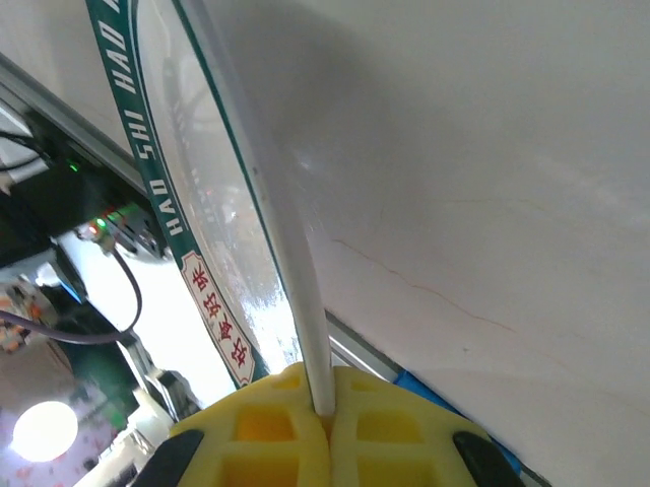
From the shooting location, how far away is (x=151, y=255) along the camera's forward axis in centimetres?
40.2

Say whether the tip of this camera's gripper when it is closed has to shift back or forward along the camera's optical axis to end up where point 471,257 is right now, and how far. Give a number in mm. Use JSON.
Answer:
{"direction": "forward", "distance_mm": 70}

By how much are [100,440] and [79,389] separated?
26.99 inches

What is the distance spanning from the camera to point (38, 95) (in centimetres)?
35.8

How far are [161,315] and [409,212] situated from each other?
456mm

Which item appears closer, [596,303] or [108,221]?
[596,303]

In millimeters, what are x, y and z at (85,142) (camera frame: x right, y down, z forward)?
(-212, -90, 354)

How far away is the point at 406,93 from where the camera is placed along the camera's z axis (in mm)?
140

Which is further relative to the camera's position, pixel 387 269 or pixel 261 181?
pixel 387 269

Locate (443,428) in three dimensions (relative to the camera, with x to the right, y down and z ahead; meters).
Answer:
(0.019, 0.030, 0.063)

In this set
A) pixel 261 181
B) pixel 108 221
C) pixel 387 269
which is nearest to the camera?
pixel 261 181

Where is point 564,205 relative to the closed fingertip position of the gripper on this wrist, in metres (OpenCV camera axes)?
(0.077, -0.046, 0.035)

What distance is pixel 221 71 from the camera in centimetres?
7.0

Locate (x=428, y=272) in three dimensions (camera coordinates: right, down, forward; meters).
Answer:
(0.048, 0.013, 0.184)

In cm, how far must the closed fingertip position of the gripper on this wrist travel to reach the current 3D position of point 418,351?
14.3

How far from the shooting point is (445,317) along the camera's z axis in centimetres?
19.4

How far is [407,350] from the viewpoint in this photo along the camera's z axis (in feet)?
0.755

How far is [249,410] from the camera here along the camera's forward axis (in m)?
0.071

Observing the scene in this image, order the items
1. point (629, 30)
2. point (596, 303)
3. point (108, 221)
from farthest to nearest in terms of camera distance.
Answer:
point (108, 221) → point (596, 303) → point (629, 30)

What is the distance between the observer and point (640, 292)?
12.9 centimetres

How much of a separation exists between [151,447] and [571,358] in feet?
3.094

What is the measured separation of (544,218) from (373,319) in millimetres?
121

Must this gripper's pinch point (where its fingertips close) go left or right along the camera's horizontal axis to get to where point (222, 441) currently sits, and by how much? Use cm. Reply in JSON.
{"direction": "left", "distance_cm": 1.7}

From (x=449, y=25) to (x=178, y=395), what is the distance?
2.598ft

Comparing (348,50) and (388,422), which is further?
(348,50)

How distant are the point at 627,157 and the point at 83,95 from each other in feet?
1.114

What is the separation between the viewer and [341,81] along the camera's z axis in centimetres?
15.4
